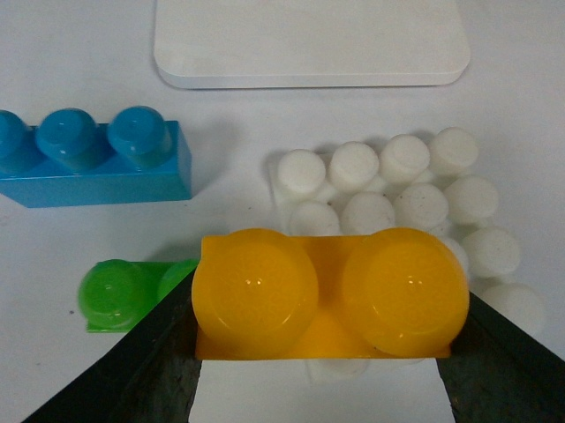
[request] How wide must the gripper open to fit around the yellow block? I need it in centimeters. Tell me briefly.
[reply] Somewhere near 2.9 cm.
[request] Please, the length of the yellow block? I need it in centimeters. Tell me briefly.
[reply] I make the yellow block about 5.8 cm.
